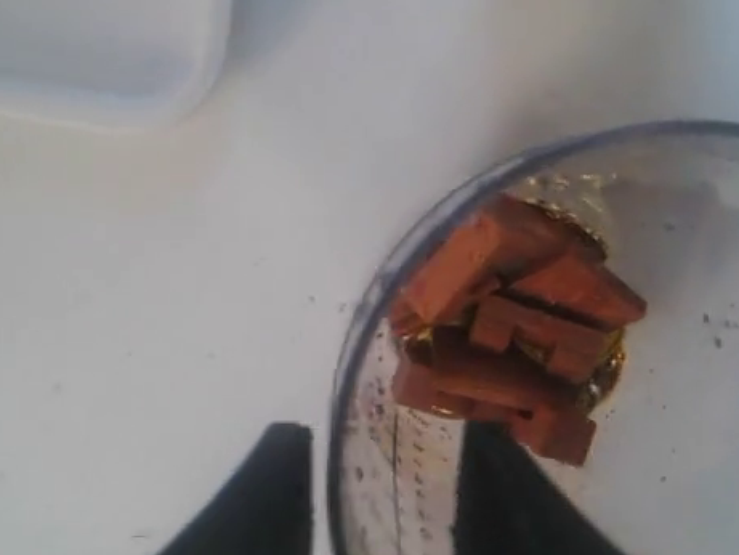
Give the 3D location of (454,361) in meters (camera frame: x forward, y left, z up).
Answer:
(0.212, -0.023, -0.023)

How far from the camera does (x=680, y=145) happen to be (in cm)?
25.1

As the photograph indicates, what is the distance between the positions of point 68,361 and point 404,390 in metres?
0.10

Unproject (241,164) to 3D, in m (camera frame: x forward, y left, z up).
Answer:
(0.243, 0.040, 0.035)

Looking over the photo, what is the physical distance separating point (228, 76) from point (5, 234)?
8.3 cm

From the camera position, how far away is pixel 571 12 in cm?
24.7

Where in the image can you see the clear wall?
(390, 547)

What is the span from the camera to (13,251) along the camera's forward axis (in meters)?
0.24

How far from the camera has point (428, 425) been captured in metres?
0.24

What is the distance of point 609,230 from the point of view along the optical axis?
25.0 centimetres

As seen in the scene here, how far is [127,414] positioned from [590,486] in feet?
0.48

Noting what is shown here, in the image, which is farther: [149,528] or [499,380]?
[149,528]

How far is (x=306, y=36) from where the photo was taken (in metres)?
0.24

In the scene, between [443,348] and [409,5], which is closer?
[443,348]

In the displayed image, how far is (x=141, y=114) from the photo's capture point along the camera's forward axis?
9.40 inches

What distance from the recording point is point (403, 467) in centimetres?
24.4

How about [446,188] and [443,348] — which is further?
[446,188]

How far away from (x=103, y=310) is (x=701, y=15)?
0.21 m
